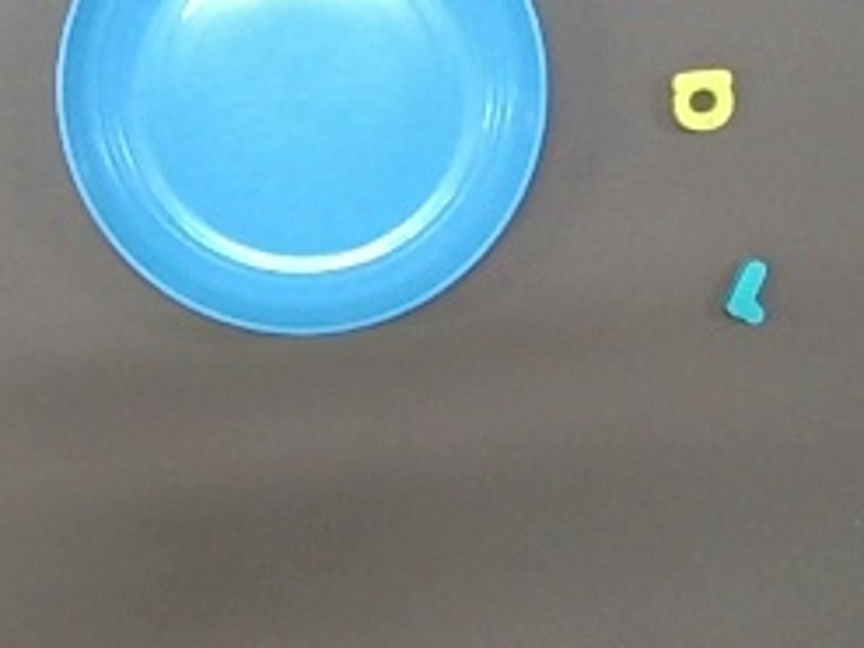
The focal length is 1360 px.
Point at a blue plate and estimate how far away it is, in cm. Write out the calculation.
Pixel: (302, 64)
Opposite edges: (57, 89), (543, 89)
Size in pixels = 543 - 57 = 486 px
Actual size ≈ 19.6 cm
Distance = focal length · actual size / size in pixels = 1360 · 19.6 / 486 = 54.8 cm
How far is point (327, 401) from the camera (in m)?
0.586
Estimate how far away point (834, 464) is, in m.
0.584
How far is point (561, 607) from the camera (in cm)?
59.4
